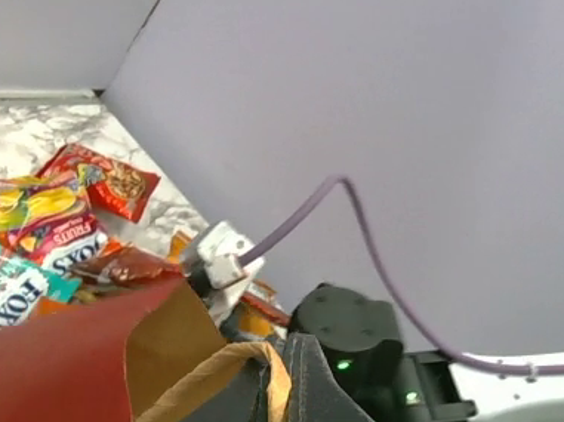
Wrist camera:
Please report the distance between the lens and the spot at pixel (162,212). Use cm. It's 87.7 cm away.
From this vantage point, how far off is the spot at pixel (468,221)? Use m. 0.797 m.
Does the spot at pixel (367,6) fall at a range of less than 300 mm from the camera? no
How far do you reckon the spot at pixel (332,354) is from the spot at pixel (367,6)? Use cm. I get 60.4 cm.
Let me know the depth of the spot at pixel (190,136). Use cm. 97.8 cm.
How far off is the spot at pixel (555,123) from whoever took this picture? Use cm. It's 72.8 cm away.
